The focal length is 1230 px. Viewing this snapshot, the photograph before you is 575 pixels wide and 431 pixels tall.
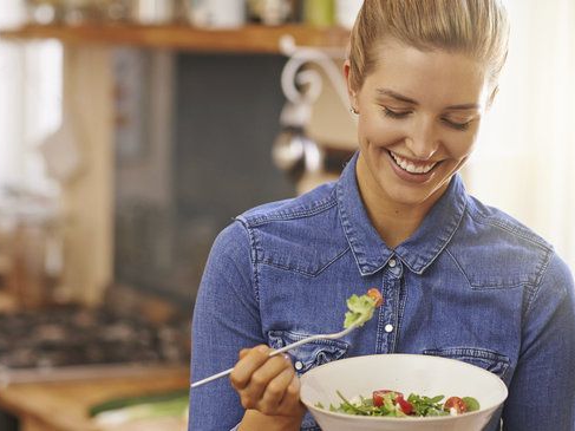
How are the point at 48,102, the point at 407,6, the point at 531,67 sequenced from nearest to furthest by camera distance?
the point at 407,6 → the point at 531,67 → the point at 48,102

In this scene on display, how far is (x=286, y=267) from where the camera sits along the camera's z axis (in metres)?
1.30

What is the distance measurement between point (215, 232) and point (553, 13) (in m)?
1.47

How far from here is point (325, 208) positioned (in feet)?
4.41

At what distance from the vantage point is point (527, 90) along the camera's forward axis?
242cm

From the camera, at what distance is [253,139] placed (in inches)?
131

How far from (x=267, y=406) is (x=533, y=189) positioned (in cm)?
140

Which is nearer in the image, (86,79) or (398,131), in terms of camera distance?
(398,131)

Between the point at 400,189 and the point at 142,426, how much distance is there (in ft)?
5.12

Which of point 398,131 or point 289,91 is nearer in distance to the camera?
point 398,131

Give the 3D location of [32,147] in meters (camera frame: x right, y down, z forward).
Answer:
(-0.99, -0.26, 4.74)

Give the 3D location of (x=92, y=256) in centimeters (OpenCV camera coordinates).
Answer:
(-66, 14, 418)

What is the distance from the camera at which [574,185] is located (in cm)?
238

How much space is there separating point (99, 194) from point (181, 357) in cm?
99

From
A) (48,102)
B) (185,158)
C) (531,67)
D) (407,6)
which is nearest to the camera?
(407,6)

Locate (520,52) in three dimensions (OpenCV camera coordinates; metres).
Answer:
(0.45, -0.32, 2.39)

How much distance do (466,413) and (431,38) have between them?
355 millimetres

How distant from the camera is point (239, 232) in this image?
4.31ft

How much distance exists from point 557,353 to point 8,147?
4391 millimetres

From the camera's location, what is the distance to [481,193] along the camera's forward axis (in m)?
2.38

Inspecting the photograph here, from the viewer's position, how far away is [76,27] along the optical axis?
361 centimetres

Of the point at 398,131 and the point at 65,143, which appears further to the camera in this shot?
the point at 65,143

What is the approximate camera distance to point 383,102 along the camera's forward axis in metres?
1.21
